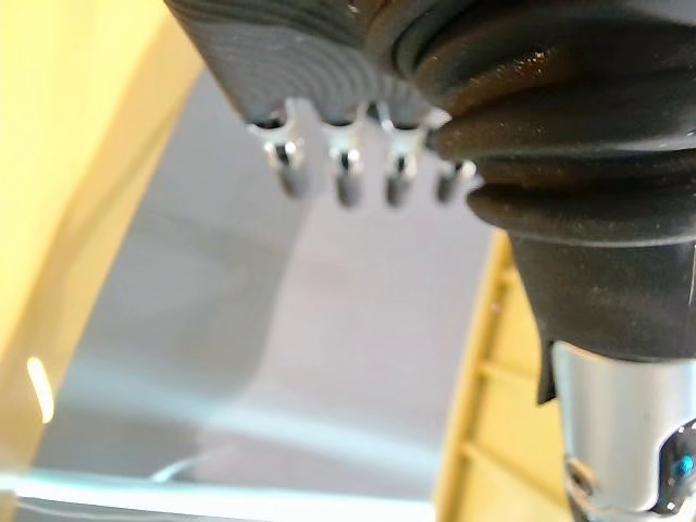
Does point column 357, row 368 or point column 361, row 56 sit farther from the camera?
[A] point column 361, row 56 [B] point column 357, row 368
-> B
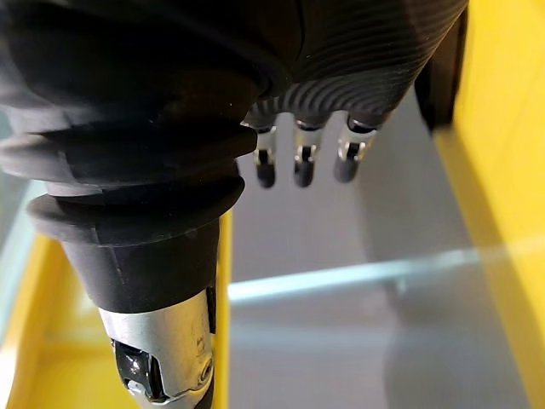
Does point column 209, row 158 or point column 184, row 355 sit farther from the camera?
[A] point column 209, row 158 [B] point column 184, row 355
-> B
